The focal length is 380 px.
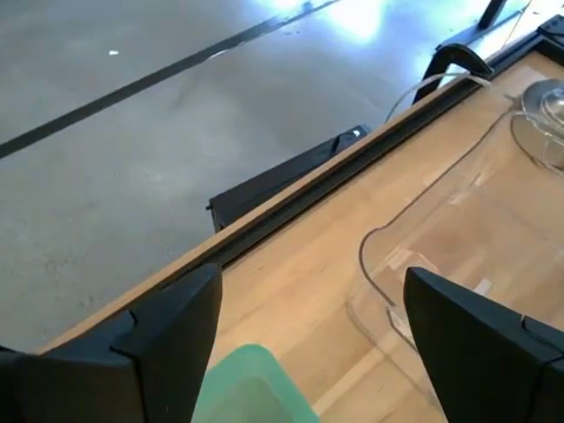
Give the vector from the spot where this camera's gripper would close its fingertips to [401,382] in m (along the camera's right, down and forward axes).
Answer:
(0.096, 0.129, 0.222)

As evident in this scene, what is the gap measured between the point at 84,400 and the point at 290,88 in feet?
5.95

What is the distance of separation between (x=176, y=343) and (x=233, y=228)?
312mm

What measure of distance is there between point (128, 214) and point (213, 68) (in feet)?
2.77

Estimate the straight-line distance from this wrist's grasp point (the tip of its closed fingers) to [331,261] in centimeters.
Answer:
28.3

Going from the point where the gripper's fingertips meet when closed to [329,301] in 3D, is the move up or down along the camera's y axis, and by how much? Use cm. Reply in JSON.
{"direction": "down", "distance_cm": 6.6}

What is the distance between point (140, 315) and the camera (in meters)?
0.07

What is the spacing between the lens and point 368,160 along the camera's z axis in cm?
44.5

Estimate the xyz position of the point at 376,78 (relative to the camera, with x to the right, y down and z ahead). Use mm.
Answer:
(455, -644, 1846)

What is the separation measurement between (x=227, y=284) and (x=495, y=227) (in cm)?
29.9

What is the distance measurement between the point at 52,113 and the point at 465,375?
73.70 inches

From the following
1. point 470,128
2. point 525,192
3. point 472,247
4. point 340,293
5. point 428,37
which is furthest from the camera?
point 428,37

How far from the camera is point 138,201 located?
1.39 m

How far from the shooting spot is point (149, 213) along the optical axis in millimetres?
1363

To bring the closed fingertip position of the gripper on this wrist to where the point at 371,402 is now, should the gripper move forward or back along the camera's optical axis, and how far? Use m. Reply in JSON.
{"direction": "forward", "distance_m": 0.212}

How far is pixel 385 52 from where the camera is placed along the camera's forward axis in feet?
6.45

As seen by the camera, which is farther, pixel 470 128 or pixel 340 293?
pixel 470 128

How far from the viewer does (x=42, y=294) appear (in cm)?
118.2

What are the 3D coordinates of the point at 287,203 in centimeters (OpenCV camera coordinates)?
(0.5, -0.8, 40.3)

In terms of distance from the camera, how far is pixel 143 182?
4.691 ft

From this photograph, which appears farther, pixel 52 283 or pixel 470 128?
pixel 52 283

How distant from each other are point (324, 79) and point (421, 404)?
1.69m

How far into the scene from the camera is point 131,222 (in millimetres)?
1338

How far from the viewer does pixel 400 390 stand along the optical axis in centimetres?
32.8

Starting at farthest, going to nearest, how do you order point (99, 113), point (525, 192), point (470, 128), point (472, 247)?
point (99, 113) > point (470, 128) > point (525, 192) > point (472, 247)

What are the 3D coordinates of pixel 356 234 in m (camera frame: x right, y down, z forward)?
(0.079, 0.024, 0.406)
